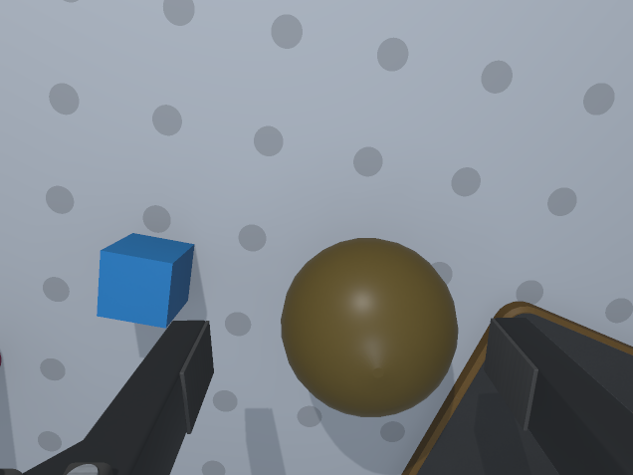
does the spot at pixel [210, 192] exceed 0.2 m in distance from the camera No.
Which sits closer to the camera, the ball @ [369, 328] or the phone @ [487, 423], in this frame? The nearer one is the ball.
Which has the larger distance to the camera, the spot at pixel [234, 118] or the spot at pixel [269, 458]? The spot at pixel [269, 458] is further.
